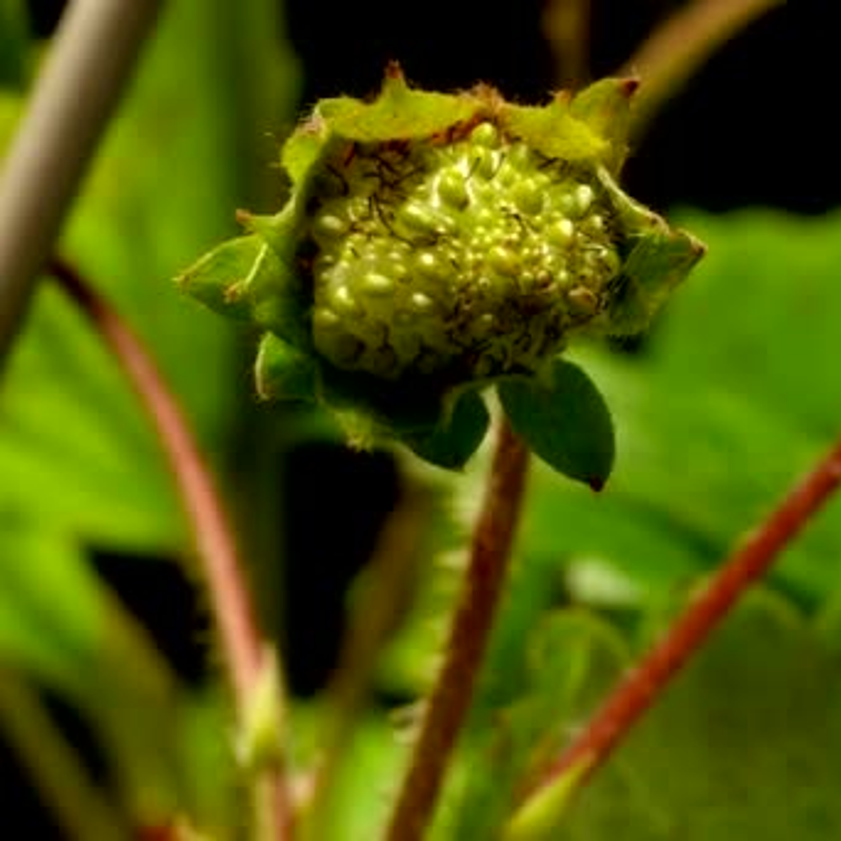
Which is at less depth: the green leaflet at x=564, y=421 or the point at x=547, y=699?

the green leaflet at x=564, y=421

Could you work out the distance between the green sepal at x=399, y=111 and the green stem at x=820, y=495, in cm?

approx. 3.3 cm

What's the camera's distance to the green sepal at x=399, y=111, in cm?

approx. 12.0 cm

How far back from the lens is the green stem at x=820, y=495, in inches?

approx. 5.8 in

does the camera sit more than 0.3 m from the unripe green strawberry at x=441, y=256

no

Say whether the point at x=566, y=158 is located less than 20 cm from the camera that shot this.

yes

